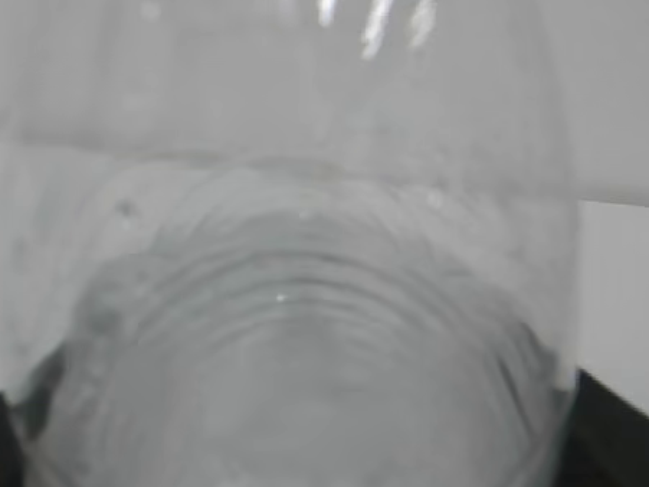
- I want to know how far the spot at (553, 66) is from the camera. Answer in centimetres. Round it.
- 42cm
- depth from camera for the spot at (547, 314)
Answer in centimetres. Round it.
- 37cm
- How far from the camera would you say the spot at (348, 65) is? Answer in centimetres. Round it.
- 41cm
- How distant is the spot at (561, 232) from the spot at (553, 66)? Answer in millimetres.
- 98mm
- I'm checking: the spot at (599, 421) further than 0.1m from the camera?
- no
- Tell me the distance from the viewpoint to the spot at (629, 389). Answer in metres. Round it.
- 0.34m
